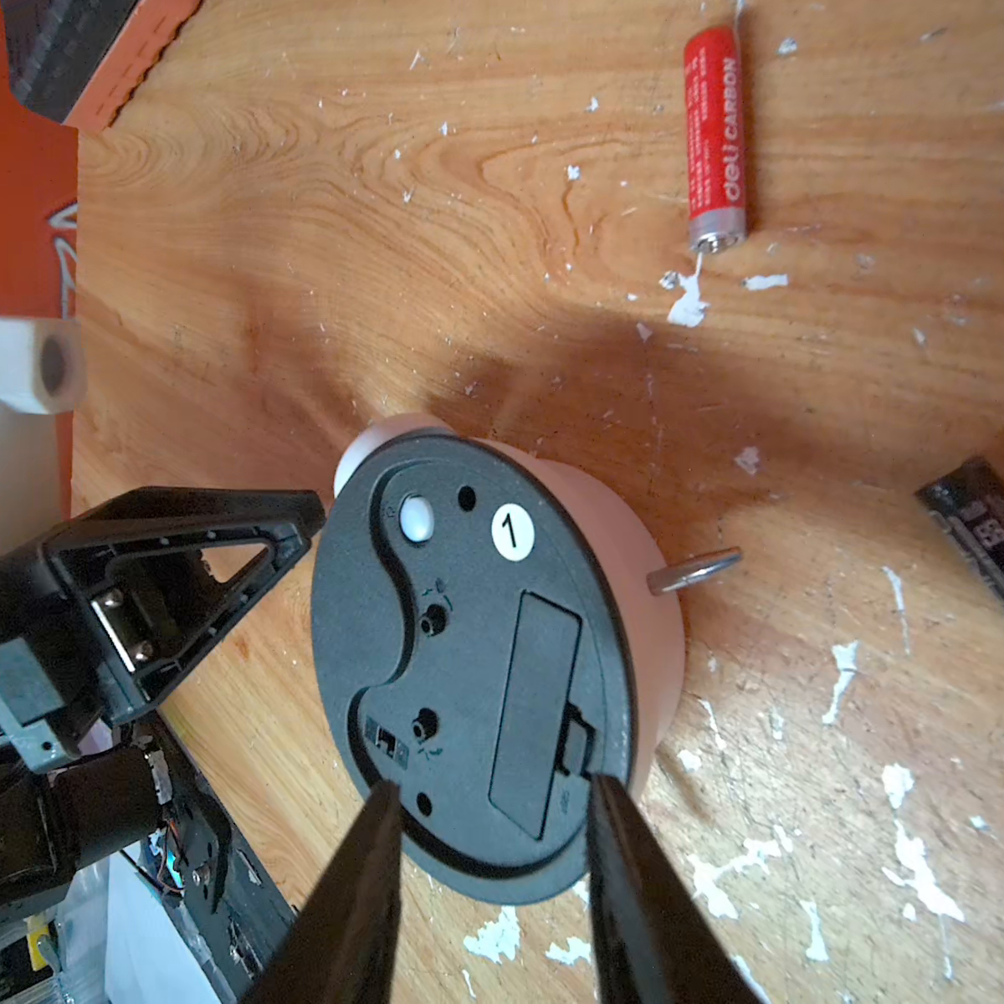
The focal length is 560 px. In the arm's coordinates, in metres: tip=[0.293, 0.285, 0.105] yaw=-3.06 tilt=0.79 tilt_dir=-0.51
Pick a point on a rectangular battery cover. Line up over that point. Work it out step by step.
Rectangular battery cover: pixel (535, 705)
Spot straight below the gripper: (611, 730)
Error right in the picture ≈ -0.020 m
Error up in the picture ≈ 0.000 m
Picture right, in the arm's axes = (cos(yaw), sin(yaw)) = (cos(-3.06), sin(-3.06)) = (-0.997, -0.082)
Picture up, in the arm's axes = (-sin(yaw), cos(yaw)) = (0.082, -0.997)
Move = error right * picture right + error up * picture up = -0.020 * (-0.997, -0.082) + 0.000 * (0.082, -0.997) = (0.020, 0.002) m
Target = tip + move = (0.293, 0.285) + (0.020, 0.002) = (0.313, 0.287) m
Distance to move = sqrt(0.020^2 + 0.002^2) = 0.02010 m
Lined up to begin with (within 0.02 m)? 0.02010 >= 0.02, so no
